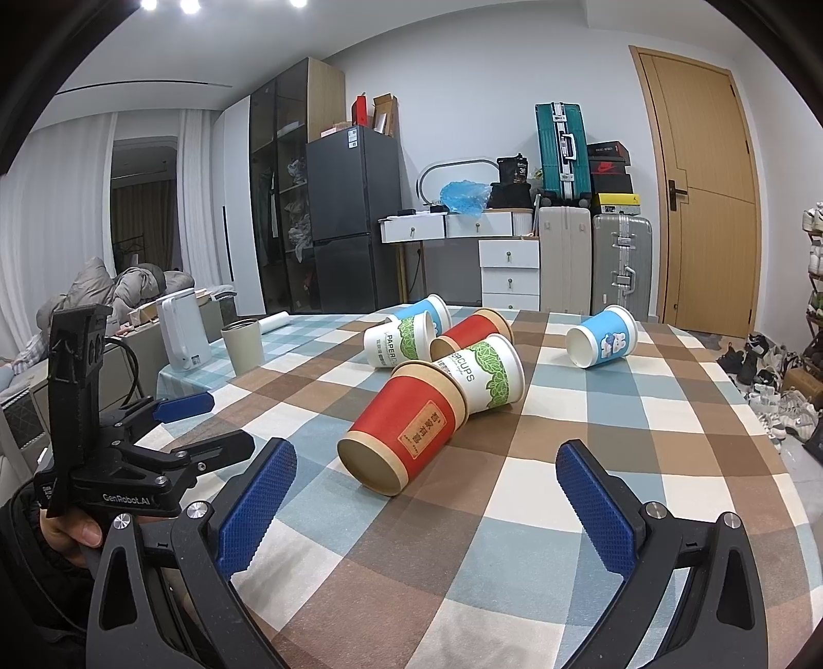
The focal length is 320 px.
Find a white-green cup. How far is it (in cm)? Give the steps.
Location: (487, 370)
Edges: (469, 346), (498, 406)
Span in pixels = sqrt((498 - 469)^2 + (406 - 346)^2) = 67 px
Physical span: about 6.4 cm
Depth = focal length * physical span / span in pixels = 320 * 6.4 / 67 = 30.6 cm
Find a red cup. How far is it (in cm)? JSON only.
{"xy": [418, 409], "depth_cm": 22.2}
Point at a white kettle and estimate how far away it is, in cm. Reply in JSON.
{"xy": [186, 347], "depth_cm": 74.2}
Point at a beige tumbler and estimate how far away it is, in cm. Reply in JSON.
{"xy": [244, 342], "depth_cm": 61.8}
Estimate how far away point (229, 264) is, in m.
3.357
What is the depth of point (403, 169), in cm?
243.5
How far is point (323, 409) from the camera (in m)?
0.343
